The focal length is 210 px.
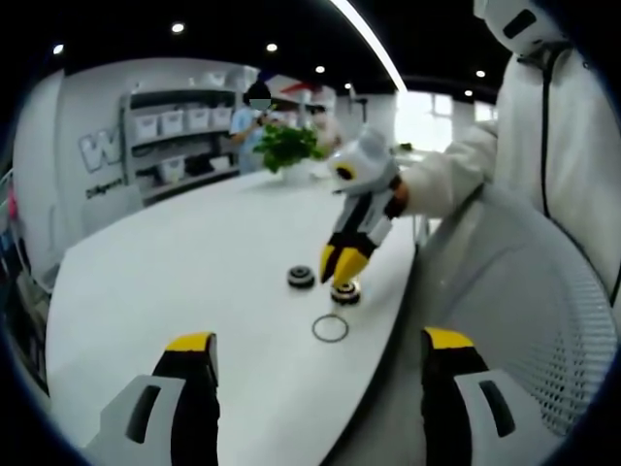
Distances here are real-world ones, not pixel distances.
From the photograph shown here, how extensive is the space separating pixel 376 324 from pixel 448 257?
14.7 centimetres

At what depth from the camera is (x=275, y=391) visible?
160 millimetres

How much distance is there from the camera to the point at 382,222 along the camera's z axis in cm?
22.3

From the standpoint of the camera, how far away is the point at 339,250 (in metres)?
0.26

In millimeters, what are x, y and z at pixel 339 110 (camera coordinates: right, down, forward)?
(608, -3276, 4530)

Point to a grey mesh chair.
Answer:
(524, 302)

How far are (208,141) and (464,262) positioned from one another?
3.07 m

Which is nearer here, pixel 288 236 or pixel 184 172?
pixel 288 236

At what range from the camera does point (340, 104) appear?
445.7cm

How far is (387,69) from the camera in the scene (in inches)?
107.53

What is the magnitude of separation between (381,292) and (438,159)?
0.742ft

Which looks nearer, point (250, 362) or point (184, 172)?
point (250, 362)

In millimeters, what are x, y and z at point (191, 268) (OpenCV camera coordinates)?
(-244, 59, 352)

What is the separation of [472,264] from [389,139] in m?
5.13

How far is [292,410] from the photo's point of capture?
14.3 centimetres

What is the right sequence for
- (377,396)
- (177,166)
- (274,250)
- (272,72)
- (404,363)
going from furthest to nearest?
(272,72)
(177,166)
(274,250)
(404,363)
(377,396)

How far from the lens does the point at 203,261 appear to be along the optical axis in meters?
0.38

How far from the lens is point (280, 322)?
247 mm
